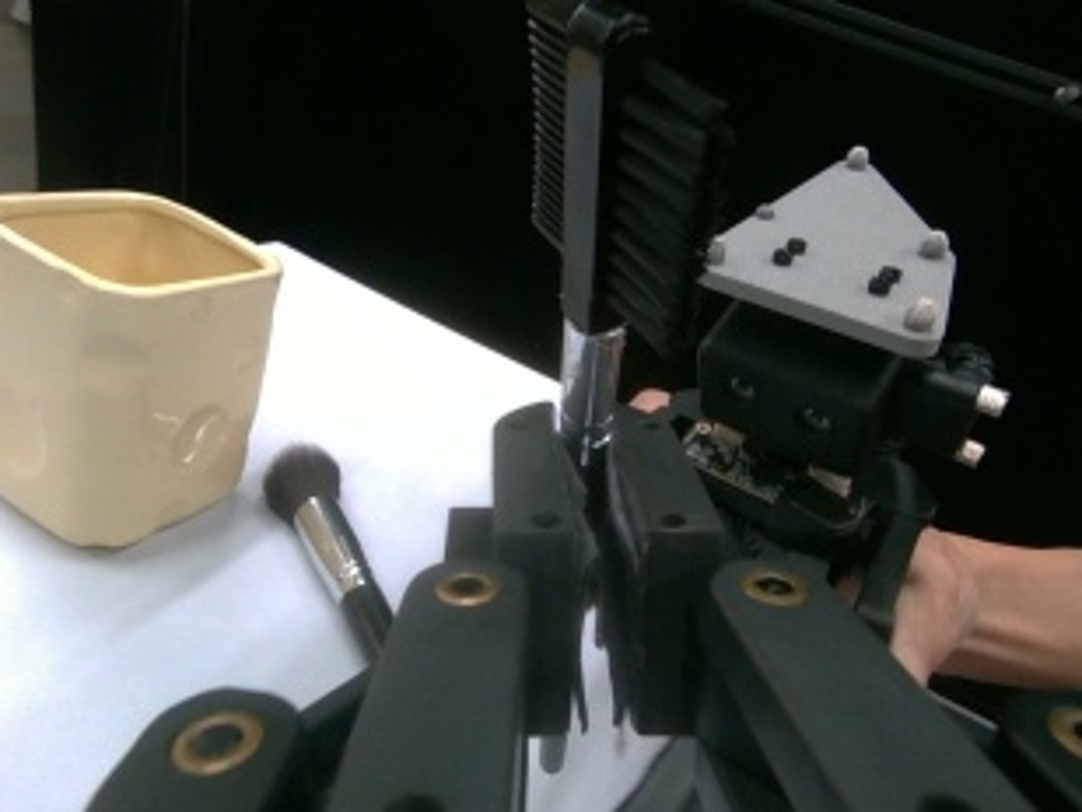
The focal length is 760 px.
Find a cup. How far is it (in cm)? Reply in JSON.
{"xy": [120, 295], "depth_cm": 22.5}
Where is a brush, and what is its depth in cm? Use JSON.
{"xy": [299, 481], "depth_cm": 31.9}
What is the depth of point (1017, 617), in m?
0.269
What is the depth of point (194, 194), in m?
1.194
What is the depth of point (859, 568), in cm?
17.4
